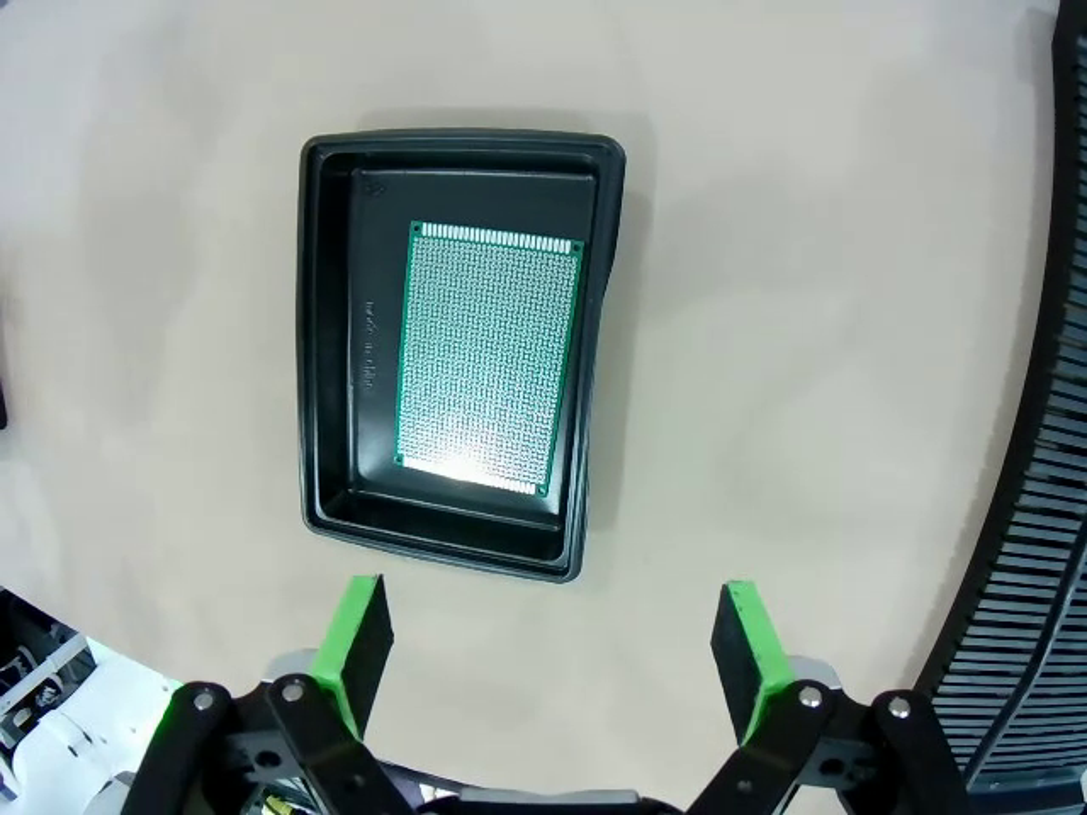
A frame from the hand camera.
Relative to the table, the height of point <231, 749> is 210 mm.
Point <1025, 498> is 20 mm above the table.
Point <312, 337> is 29 mm above the table.
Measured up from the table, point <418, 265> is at 0 mm.
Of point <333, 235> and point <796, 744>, point <796, 744> is higher.
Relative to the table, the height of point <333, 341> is 16 mm.
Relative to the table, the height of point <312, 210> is 28 mm.
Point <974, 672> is 20 mm above the table.
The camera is 260 mm above the table.
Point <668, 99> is 0 mm above the table.
